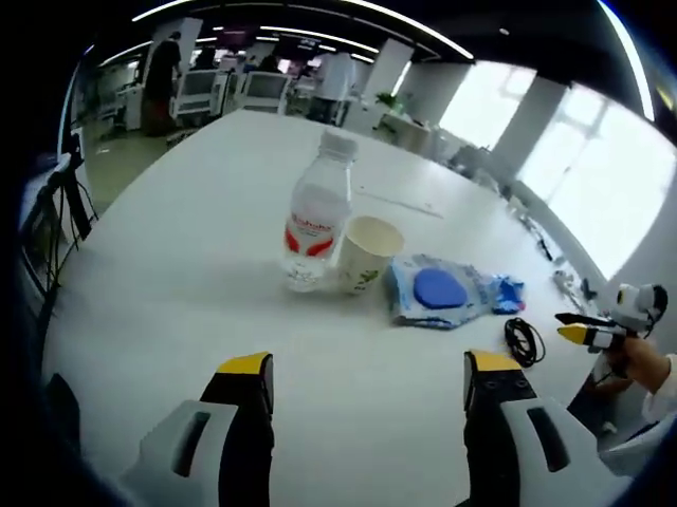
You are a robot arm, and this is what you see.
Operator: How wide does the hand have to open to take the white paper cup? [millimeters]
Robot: approximately 52 millimetres
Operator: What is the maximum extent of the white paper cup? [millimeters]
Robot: approximately 93 millimetres
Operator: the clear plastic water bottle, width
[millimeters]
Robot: approximately 50 millimetres
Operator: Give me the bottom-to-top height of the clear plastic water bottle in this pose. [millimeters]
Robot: approximately 170 millimetres
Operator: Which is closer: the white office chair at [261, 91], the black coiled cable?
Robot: the black coiled cable
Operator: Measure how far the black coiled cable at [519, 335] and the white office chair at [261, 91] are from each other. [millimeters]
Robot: approximately 2688 millimetres
